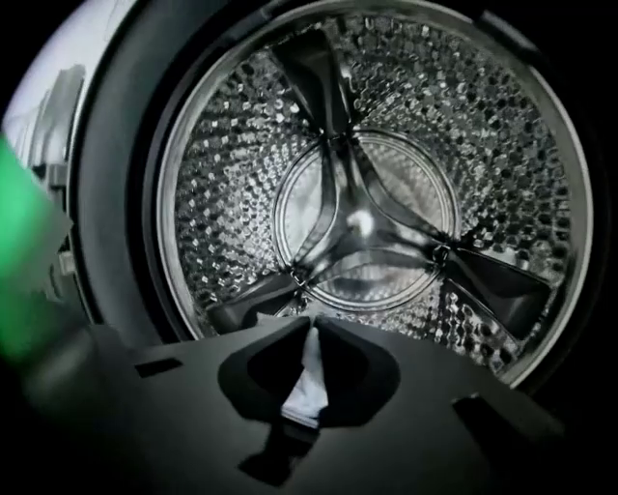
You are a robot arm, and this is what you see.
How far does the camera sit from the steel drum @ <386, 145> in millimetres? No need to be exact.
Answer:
roughly 326mm
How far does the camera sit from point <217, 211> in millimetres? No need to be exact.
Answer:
roughly 271mm
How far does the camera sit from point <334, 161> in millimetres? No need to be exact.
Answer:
roughly 383mm
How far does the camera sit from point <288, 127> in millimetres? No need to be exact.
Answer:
roughly 289mm
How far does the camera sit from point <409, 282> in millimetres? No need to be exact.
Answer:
roughly 365mm
